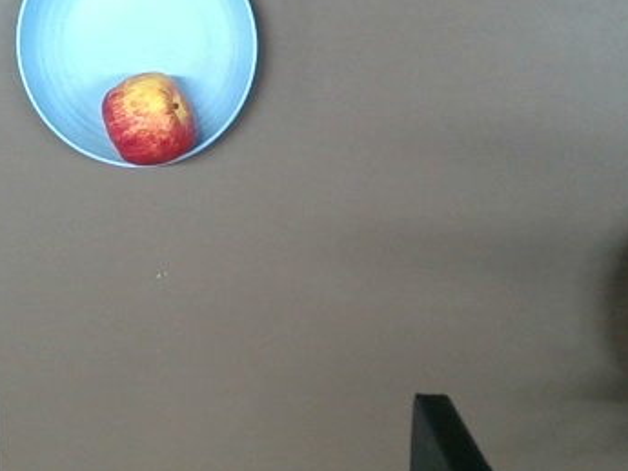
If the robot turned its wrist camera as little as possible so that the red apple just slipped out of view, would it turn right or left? right
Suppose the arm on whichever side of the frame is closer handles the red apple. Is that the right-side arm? no
